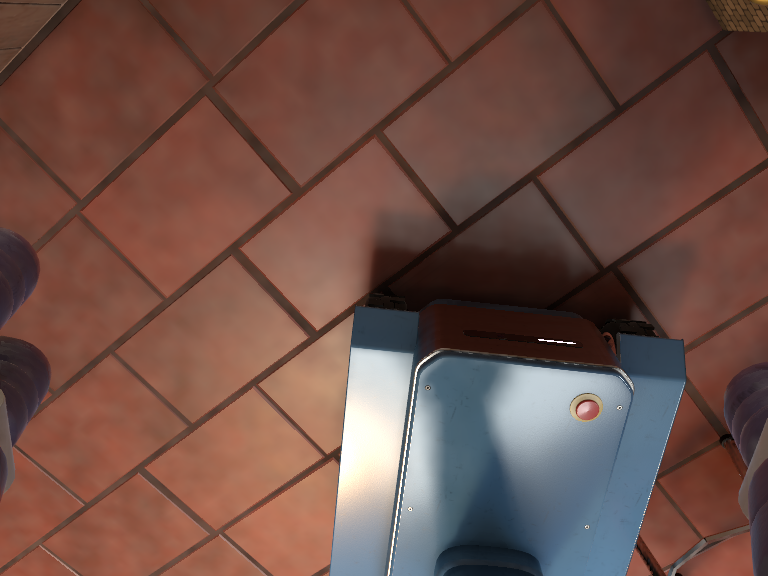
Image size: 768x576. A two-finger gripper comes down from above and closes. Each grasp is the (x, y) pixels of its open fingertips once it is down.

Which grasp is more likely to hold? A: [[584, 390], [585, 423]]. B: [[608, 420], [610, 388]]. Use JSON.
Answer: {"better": "A", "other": "misses"}

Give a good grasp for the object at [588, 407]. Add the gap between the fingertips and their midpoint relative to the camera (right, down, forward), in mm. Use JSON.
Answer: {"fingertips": [[568, 414], [603, 399]], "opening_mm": 54, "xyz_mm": [293, 172, 949]}

